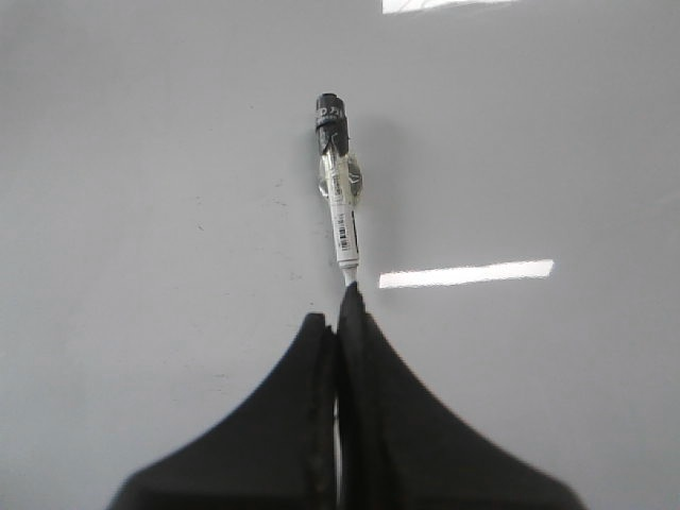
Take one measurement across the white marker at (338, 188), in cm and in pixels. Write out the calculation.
True size ≈ 2.9 cm
Edges: (319, 190), (361, 187)
Apparent size = √((361 − 319)² + (190 − 187)²) = 42 px
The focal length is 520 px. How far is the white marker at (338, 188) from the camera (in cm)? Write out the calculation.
Depth = focal length × true size / apparent size = 520 × 2.9 / 42 = 35.9 cm
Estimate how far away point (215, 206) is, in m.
0.36
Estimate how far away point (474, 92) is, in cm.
37.9
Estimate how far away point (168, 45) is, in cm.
38.0
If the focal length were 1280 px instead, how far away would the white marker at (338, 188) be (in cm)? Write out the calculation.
Depth = focal length × true size / apparent size = 1280 × 2.9 / 42 = 88.4 cm
